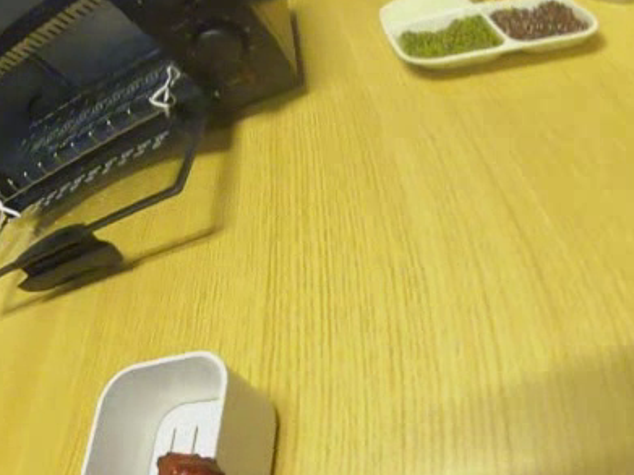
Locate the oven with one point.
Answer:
(135, 75)

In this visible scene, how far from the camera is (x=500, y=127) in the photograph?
28.3 centimetres

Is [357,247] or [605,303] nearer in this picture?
[605,303]

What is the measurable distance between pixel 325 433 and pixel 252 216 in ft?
0.545

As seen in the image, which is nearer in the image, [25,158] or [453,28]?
[453,28]

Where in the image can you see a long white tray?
(159, 440)

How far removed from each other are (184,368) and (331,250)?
0.106 metres

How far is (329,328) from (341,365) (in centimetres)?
2.4

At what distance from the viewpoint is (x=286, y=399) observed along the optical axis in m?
0.221

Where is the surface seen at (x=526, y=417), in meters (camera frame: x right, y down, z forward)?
(0.082, 0.067, 0.174)

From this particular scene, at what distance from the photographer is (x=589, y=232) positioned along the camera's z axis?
0.215 metres

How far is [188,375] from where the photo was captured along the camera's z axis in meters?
0.212

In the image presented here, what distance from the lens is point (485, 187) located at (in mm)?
258

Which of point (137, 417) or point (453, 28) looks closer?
point (137, 417)

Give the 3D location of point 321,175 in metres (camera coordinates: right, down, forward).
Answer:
(0.004, -0.043, 0.320)

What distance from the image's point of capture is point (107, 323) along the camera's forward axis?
31.4 cm

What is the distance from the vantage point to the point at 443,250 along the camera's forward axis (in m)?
0.242

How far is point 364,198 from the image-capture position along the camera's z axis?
289 mm

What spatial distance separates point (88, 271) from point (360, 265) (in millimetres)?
221
